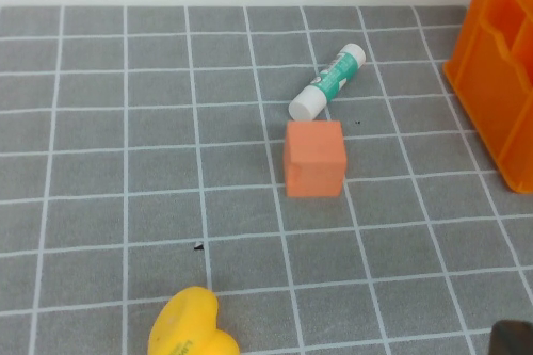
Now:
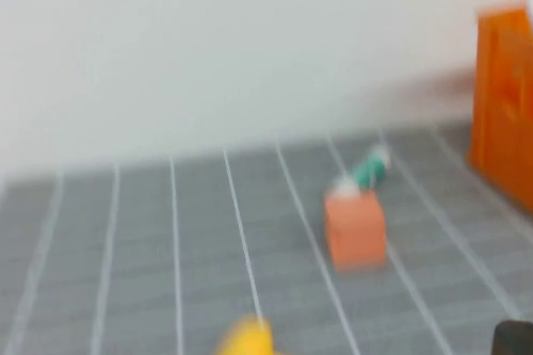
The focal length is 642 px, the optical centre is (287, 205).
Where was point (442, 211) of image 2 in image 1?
[406, 137]
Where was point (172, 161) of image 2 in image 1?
[125, 9]
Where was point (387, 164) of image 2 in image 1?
[361, 62]
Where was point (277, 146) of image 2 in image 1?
[245, 7]
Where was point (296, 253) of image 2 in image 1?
[251, 170]
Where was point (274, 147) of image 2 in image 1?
[241, 8]
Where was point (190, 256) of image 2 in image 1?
[139, 156]
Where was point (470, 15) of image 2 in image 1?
out of view
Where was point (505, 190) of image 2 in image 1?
[474, 121]
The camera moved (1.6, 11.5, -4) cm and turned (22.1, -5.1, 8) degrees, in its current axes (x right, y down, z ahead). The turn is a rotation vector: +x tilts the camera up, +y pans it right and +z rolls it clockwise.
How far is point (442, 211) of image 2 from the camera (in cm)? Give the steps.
Same point in image 1: (406, 137)
Lens distortion: small
Corrected for the turn = (406, 137) rotated by (-22.1, 5.1, -8) degrees = (478, 369)
Parallax in y = 369 - 211 = 158 px
Pixels from centre = 369 - 205 = 164 px
Depth = (focal length * move down - pixels from centre * move ahead) / parallax = (642 * 11.5 - 164 * (-4)) / 158 = (7383 - (-656)) / 158 = 8039 / 158 = 50.9 cm
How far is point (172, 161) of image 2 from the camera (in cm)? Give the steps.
Same point in image 1: (125, 9)
Lens distortion: small
Corrected for the turn = (125, 9) rotated by (-22.1, 5.1, -8) degrees = (182, 282)
Parallax in y = 282 - 161 = 121 px
Pixels from centre = 282 - 205 = 77 px
Depth = (focal length * move down - pixels from centre * move ahead) / parallax = (642 * 11.5 - 77 * (-4)) / 121 = (7383 - (-308)) / 121 = 7691 / 121 = 63.6 cm
